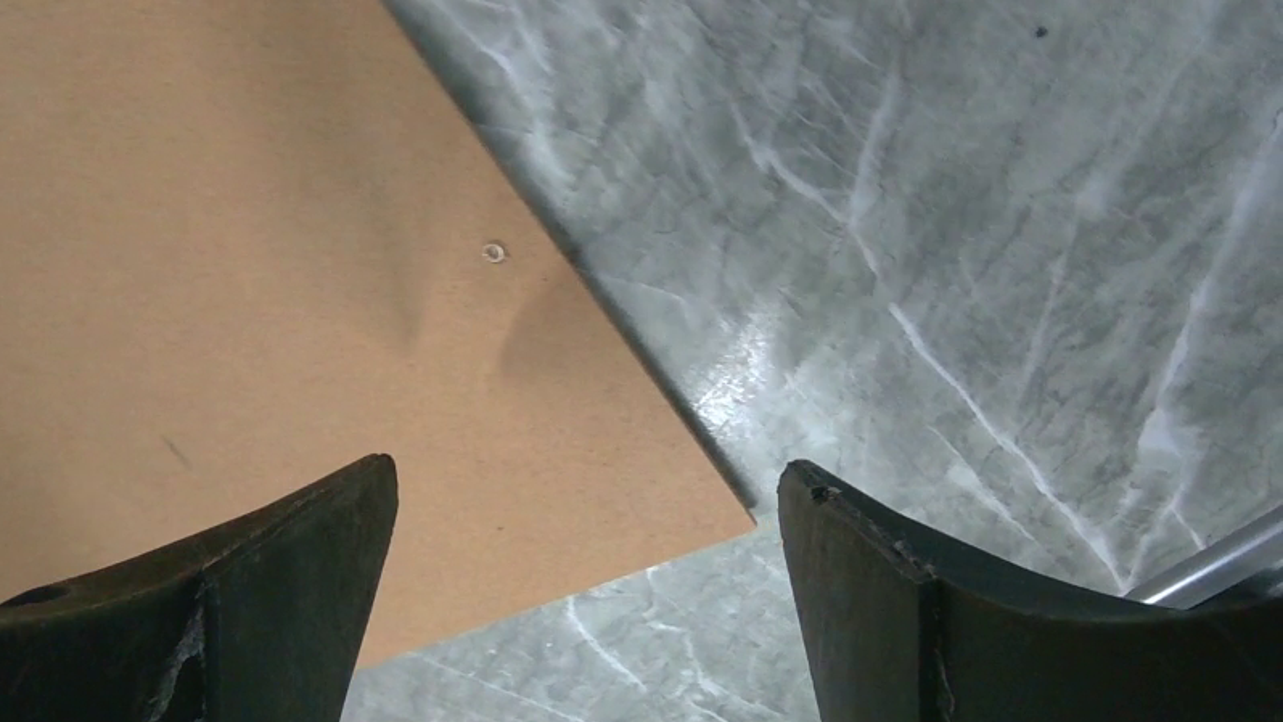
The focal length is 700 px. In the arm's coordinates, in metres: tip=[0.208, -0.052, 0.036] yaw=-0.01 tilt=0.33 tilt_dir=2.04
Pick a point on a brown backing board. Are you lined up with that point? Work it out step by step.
Brown backing board: pixel (224, 314)
Spot straight below the gripper: (610, 392)
Error right in the image ≈ -0.098 m
Error up in the image ≈ 0.016 m
Image right, in the arm's axes = (cos(yaw), sin(yaw)) = (cos(-0.01), sin(-0.01)) = (1.000, -0.010)
Image up, in the arm's axes = (-sin(yaw), cos(yaw)) = (0.010, 1.000)
Move = error right × image right + error up × image up = -0.098 × (1.000, -0.010) + 0.016 × (0.010, 1.000) = (-0.098, 0.017) m
Goal = tip + move = (0.208, -0.052) + (-0.098, 0.017) = (0.110, -0.035) m
Distance to move = √((-0.098)² + 0.017²) = 0.099 m
Lined up (within 0.02 m)? 0.099 ≥ 0.02, so no
